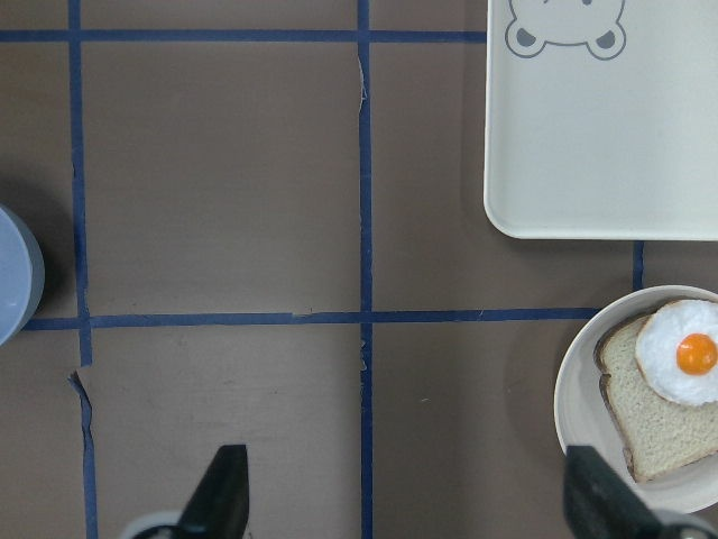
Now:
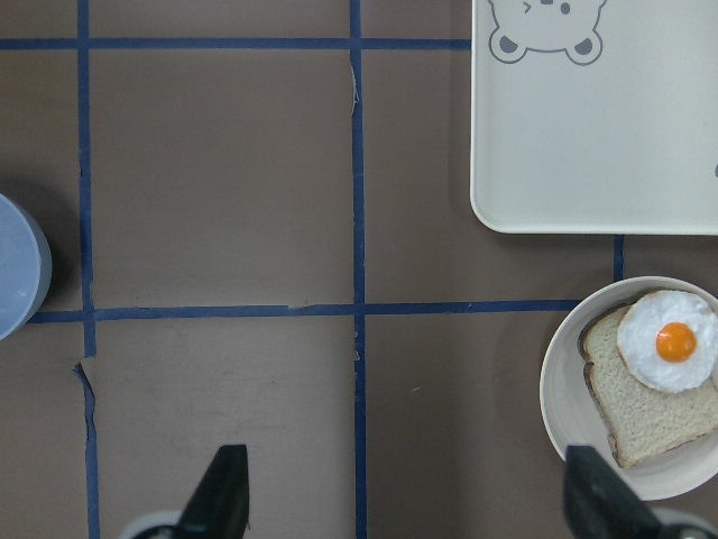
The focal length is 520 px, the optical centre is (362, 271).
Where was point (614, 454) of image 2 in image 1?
[629, 468]
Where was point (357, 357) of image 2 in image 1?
[364, 367]
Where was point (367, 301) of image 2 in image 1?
[374, 309]
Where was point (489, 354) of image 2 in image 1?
[501, 364]
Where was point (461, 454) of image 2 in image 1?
[471, 467]
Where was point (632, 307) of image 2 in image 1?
[652, 317]
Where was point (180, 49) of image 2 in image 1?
[177, 42]
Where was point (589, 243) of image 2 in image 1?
[608, 248]
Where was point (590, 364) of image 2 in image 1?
[607, 375]
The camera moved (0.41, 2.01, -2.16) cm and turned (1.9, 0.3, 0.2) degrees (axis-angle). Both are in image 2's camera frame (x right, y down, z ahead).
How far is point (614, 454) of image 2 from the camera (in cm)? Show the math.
In image 1: (629, 468)
Lens distortion: small
Without the rotation = (629, 468) rotated by (-1.9, -0.3, -0.2) degrees = (630, 486)
Parallax in y = 486 − 454 = 32 px
Pixels from centre = 486 − 271 = 215 px
Depth = (focal length × move down − pixels from centre × move ahead) / parallax = (520 × 2.01 − 215 × (-2.16)) / 32 = (1045.2 − (-464.4)) / 32 = 1509.6 / 32 = 47.2 cm
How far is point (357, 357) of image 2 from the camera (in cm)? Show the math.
In image 1: (364, 367)
Lens distortion: small
Without the rotation = (364, 367) rotated by (-1.9, -0.3, -0.2) degrees = (362, 385)
Parallax in y = 385 − 357 = 28 px
Pixels from centre = 385 − 271 = 114 px
Depth = (focal length × move down − pixels from centre × move ahead) / parallax = (520 × 2.01 − 114 × (-2.16)) / 28 = (1045.2 − (-246.24)) / 28 = 1291.44 / 28 = 46.1 cm
